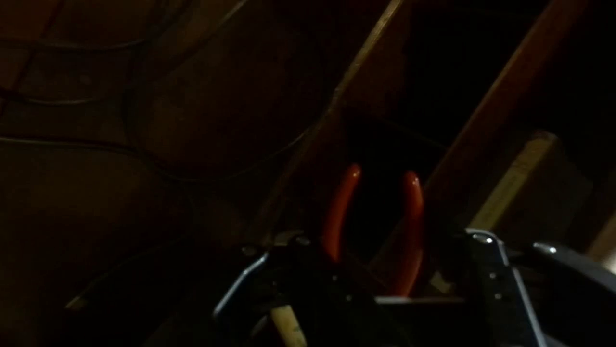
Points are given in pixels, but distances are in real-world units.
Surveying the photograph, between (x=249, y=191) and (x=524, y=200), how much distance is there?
288 millimetres

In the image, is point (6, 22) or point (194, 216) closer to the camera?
point (6, 22)

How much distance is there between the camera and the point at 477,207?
365 mm

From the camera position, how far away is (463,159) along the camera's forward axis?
1.015ft

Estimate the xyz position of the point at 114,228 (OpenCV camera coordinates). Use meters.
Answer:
(-0.159, 0.043, 0.286)

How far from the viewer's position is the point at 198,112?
286 mm

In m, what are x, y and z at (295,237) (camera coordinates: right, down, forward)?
(-0.005, 0.022, 0.126)

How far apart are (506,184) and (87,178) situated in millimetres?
381

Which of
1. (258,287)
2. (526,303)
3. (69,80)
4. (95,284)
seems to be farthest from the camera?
(95,284)

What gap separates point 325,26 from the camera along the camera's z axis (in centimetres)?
32.4

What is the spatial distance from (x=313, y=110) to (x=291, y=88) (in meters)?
0.037

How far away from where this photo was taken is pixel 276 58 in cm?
30.8

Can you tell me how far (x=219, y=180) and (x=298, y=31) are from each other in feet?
0.494

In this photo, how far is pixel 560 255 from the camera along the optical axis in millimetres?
113

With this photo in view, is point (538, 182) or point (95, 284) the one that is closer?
point (95, 284)

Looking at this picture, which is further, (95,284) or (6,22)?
(95,284)

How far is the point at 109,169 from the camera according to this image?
10.38 inches

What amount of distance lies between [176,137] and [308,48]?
0.142 m

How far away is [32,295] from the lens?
0.883 feet

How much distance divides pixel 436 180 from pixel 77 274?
0.302m

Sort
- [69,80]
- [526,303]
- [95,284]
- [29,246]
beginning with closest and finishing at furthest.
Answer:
[526,303] < [69,80] < [29,246] < [95,284]

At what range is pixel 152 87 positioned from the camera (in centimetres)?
25.7

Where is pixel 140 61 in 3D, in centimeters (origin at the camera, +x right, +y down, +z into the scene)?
(-11.8, -7.9, 24.5)
